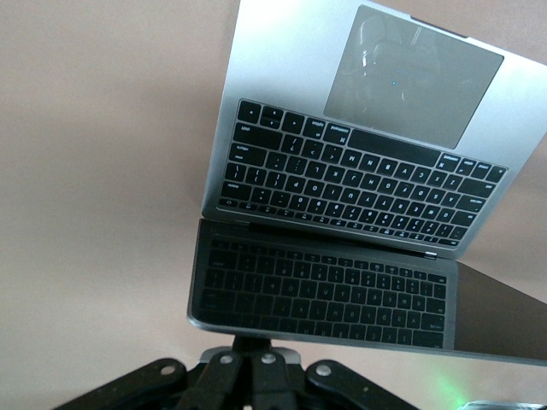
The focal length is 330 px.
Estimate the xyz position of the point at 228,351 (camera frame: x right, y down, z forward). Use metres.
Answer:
(-0.017, 0.053, 0.121)

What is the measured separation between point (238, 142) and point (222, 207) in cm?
6.6

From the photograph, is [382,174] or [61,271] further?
[61,271]

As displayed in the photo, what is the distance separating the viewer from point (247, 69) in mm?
256

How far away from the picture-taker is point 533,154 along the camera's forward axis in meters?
0.329

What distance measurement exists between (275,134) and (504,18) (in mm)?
204

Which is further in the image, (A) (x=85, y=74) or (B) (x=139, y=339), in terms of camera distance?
(B) (x=139, y=339)

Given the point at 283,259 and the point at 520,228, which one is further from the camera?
the point at 520,228

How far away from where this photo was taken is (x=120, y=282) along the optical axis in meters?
0.353

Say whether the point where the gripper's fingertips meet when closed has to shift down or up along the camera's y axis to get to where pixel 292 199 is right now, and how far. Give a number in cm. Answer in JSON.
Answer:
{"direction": "up", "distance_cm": 7.1}

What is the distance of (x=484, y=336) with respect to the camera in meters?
0.317

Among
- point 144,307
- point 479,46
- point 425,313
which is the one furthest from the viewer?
point 144,307

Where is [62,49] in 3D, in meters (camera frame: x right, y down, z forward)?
(-0.155, -0.116, 0.239)

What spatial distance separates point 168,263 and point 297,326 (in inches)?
6.18

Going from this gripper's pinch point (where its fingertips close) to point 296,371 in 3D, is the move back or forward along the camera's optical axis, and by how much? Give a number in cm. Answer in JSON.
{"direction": "back", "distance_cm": 4.5}

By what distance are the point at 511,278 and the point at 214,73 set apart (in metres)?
0.432

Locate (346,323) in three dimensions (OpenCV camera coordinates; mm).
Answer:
(61, 100, 288)

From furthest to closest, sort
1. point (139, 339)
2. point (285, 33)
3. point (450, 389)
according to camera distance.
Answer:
point (450, 389)
point (139, 339)
point (285, 33)

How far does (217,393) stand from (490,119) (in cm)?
32.7

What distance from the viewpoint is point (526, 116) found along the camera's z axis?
0.998ft

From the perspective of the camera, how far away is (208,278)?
0.878 ft

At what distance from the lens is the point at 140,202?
30.8cm

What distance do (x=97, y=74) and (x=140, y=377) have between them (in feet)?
0.764

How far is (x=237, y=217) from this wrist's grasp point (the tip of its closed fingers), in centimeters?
17.0

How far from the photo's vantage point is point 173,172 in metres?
0.297

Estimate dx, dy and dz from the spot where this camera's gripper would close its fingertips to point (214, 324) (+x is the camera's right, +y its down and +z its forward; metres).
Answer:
(-0.035, 0.021, 0.075)

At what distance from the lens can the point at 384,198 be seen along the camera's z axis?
33.1 centimetres
